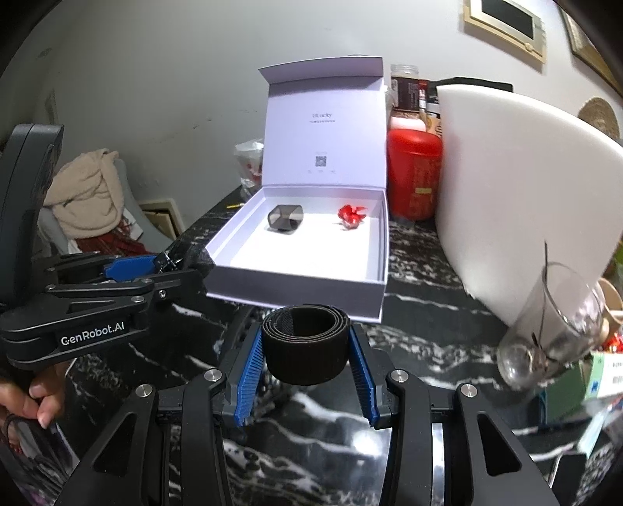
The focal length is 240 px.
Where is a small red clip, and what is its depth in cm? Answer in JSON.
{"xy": [349, 215], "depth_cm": 38.0}
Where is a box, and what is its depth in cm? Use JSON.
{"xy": [325, 132], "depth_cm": 37.2}
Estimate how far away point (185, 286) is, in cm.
14.7
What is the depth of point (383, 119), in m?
0.340
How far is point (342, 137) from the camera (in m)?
0.367
